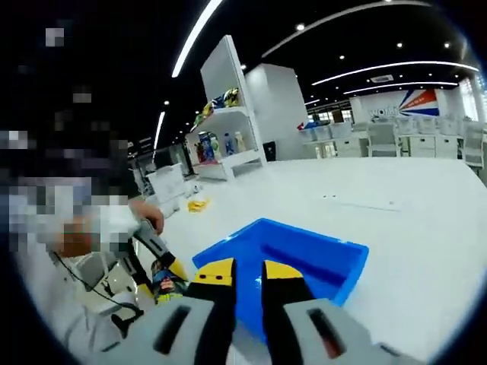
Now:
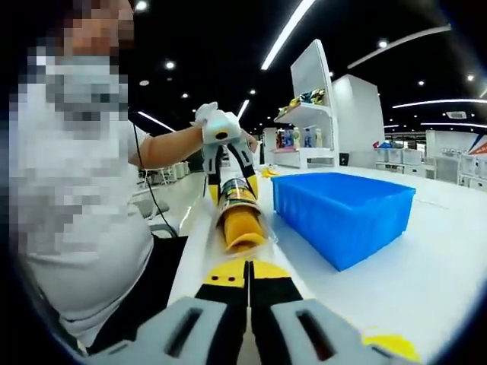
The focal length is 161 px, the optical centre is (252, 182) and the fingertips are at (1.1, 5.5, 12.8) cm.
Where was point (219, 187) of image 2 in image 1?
[148, 281]
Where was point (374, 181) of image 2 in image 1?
[318, 240]
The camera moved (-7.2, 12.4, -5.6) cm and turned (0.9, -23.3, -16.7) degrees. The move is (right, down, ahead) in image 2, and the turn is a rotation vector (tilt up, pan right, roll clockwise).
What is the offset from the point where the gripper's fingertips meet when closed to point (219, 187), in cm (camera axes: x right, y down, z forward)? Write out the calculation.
In image 1: (148, 281)
Lens distortion: too large to triangulate
Depth by eye ≈ 32.3 cm
Right of the camera = (x − centre x) × depth / focal length = (219 − 252) × 32.3 / 161 = -6.6 cm
Down from the camera = (y − centre y) × depth / focal length = (187 − 182) × 32.3 / 161 = 1.0 cm
Offset = (right, down, depth) − fingertips = (-6.6, 1.0, 32.3) − (1.1, 5.5, 12.8) = (-7.7, -4.5, 19.5) cm
Would the fingertips close on that exact spot? no
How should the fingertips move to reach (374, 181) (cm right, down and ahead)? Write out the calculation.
In image 1: (318, 240)
Lens distortion: too large to triangulate
Depth by eye ≈ 23.0 cm
Right of the camera ≈ 22.1 cm
Down from the camera ≈ -0.3 cm
Offset = (right, down, depth) − fingertips = (22.1, -0.3, 23.0) − (1.1, 5.5, 12.8) = (21.0, -5.8, 10.2) cm
Would the fingertips close on that exact spot? no
